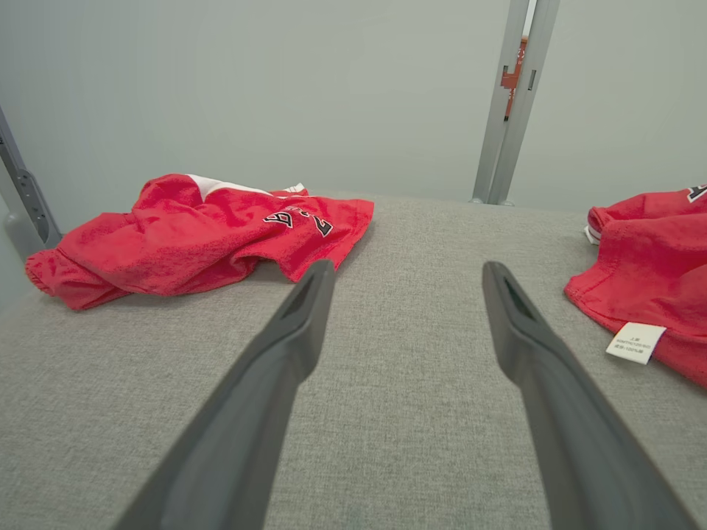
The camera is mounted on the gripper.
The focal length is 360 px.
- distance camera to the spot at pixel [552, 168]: 0.686 metres.
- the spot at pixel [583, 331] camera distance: 0.244 metres.
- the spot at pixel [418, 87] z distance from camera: 0.642 metres.
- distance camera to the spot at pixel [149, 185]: 0.372 metres.
